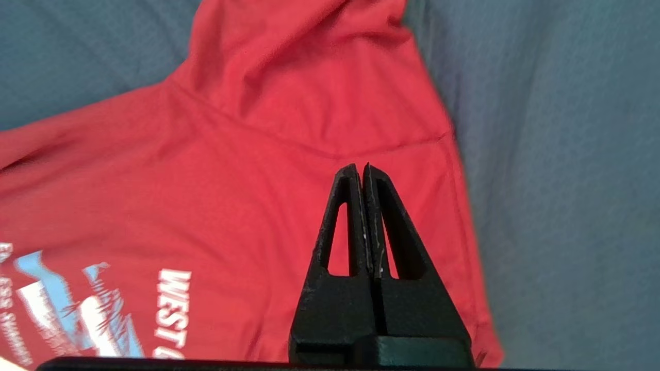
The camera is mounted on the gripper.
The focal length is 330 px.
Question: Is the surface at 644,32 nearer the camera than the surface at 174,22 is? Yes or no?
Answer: yes

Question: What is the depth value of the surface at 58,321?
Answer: about 271 mm

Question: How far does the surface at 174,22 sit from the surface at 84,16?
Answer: about 83 mm

